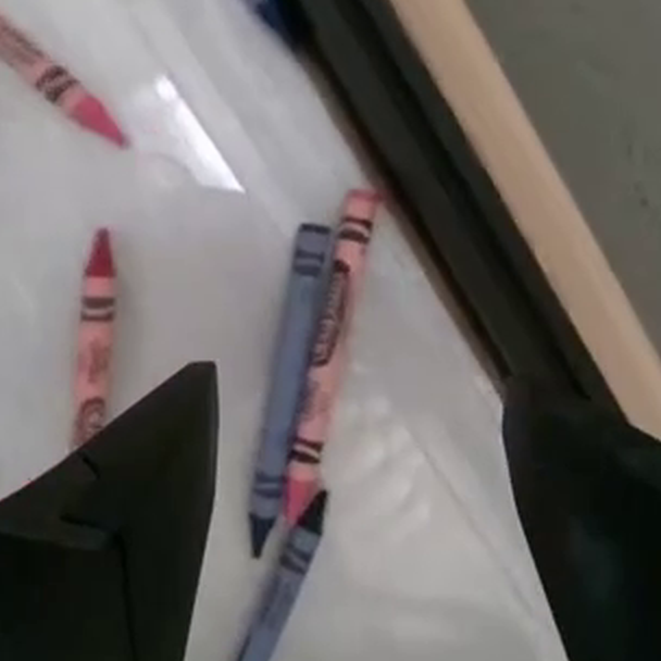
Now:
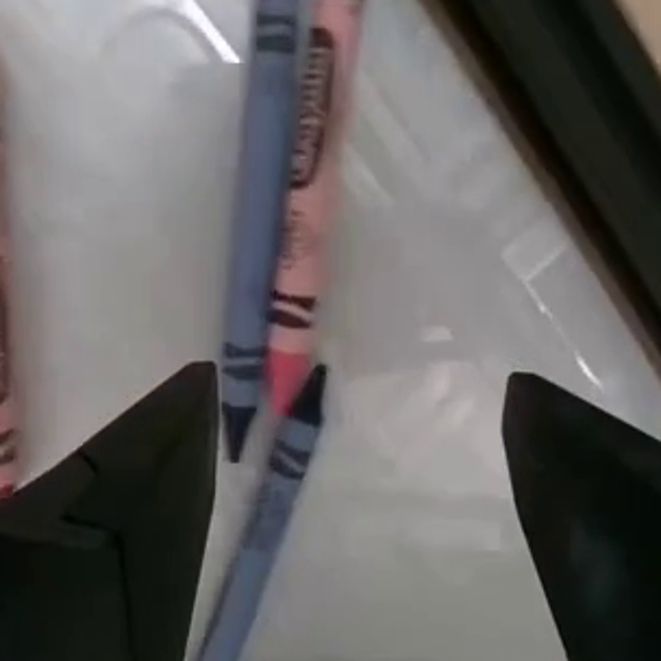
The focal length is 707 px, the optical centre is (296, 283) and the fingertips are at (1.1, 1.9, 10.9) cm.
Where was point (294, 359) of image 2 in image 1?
[305, 485]
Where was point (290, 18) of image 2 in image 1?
[319, 254]
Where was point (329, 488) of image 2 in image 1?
[324, 584]
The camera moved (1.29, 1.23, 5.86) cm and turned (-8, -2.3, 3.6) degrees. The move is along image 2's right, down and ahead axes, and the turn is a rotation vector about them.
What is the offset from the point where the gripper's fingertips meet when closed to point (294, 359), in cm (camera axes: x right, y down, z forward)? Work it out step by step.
Same point in image 1: (305, 485)
Lens distortion: small
Without the rotation = (305, 485) rotated by (8, 2.3, -3.6) degrees = (342, 380)
Shift in x = 342 − 294 = 48 px
Pixels from centre = 342 − 296 = 46 px
Depth = (focal length × move right − pixels from centre × move ahead) ÷ shift = (707 × 1.29 − 46 × 5.86) ÷ 48 = (912.03 − 269.56) ÷ 48 = 642.47 ÷ 48 = 13.4 cm
Right of the camera = (x − centre x) × depth ÷ focal length = (294 − 296) × 13.4 ÷ 707 = 0.0 cm
Down from the camera = (y − centre y) × depth ÷ focal length = (359 − 283) × 13.4 ÷ 707 = 1.4 cm
From the fingertips = (right, down, depth) − fingertips = (0.0, 1.4, 13.4) − (1.1, 1.9, 10.9) = (-1.1, -0.5, 2.5) cm
Between the fingers? no
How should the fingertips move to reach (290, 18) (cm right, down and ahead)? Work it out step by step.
Same point in image 1: (319, 254)
Lens distortion: small
Without the rotation = (319, 254) rotated by (8, 2.3, -3.6) degrees = (343, 151)
Shift in y = 151 − 18 = 133 px
Pixels from centre = 151 − 283 = -132 px
Depth = (focal length × move down − pixels from centre × move ahead) ÷ shift = (707 × 1.23 − (-132) × 5.86) ÷ 133 = (869.61 − (-773.52)) ÷ 133 = 1643.13 ÷ 133 = 12.4 cm
Right of the camera = (x − centre x) × depth ÷ focal length = (290 − 296) × 12.4 ÷ 707 = -0.1 cm
Down from the camera = (y − centre y) × depth ÷ focal length = (18 − 283) × 12.4 ÷ 707 = -4.6 cm
From the fingertips = (right, down, depth) − fingertips = (-0.1, -4.6, 12.4) − (1.1, 1.9, 10.9) = (-1.2, -6.5, 1.5) cm
Between the fingers? no
